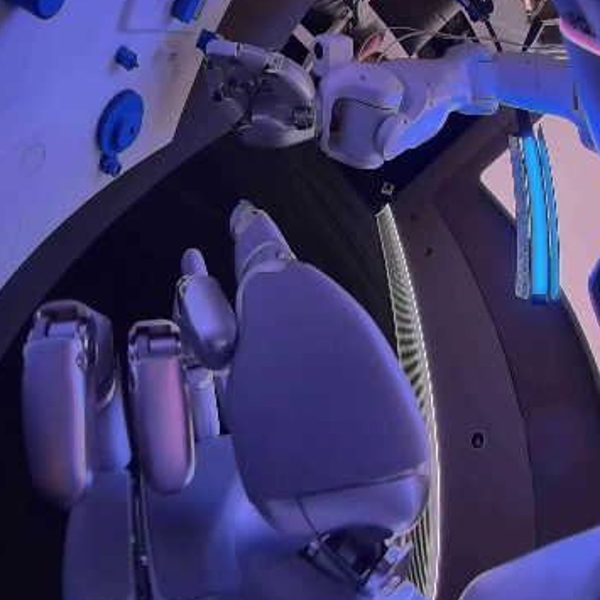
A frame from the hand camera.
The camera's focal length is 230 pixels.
Of point [102, 134] and point [431, 362], which one is farther from the camera?
[1] point [431, 362]
[2] point [102, 134]
Answer: 1
which of point [391, 223] and point [301, 234] does the camera see from farther away
[1] point [301, 234]
[2] point [391, 223]
Answer: 2
What depth does the camera see point [369, 196] at?
[1] 2.74 m
[2] 4.19 m
Answer: 1
Depth estimate for point [80, 129], please.
[1] 0.06 m
[2] 0.03 m
[3] 0.11 m
Answer: 3
Find the depth of point [387, 200].
[1] 1.82 m
[2] 2.79 m
[3] 1.19 m
Answer: 2
Point [102, 134] to point [387, 200], how far?
[1] 1.51 m
[2] 6.36 m
[3] 13.04 m
[4] 3.10 m
Answer: 4
I need the actual distance from point [369, 196] to point [80, 129], not the on-screen one.
[1] 1.38 m
[2] 0.30 m
[3] 2.98 m
[4] 0.64 m
Answer: 3
